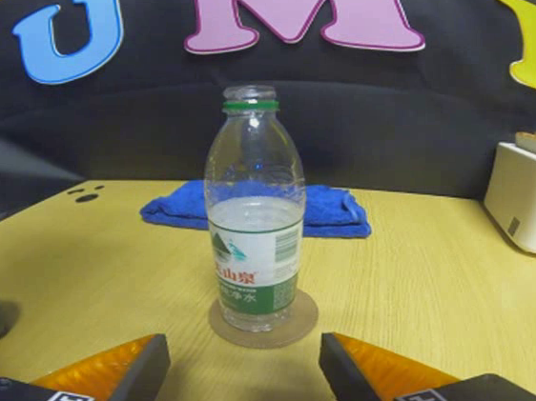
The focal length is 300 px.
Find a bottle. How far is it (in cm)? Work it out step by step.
Position in the image: (254, 210)
Edge pixels: (205, 208), (305, 208)
Apparent size = 305 - 205 = 100 px
Physical size ≈ 6.4 cm
Depth = focal length * physical size / apparent size = 300 * 6.4 / 100 = 19.2 cm
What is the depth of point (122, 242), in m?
0.43
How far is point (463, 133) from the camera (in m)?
0.39
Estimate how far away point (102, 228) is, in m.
0.48
